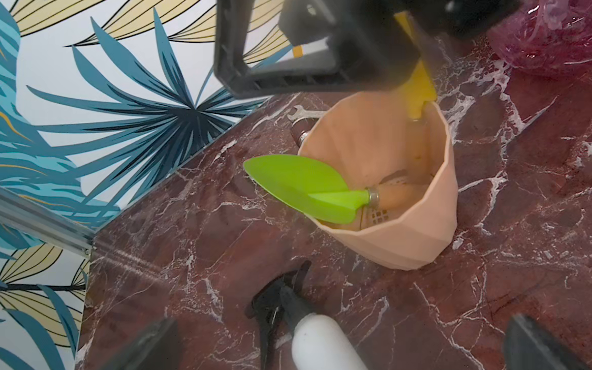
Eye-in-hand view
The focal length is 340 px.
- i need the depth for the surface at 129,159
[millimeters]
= 652
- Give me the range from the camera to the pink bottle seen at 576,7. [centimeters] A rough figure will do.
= 28
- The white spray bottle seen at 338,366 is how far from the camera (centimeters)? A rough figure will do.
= 30
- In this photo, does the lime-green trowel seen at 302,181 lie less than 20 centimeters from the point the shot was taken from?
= nope
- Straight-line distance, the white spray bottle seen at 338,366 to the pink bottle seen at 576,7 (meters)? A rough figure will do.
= 0.38
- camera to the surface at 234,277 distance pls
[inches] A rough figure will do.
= 18
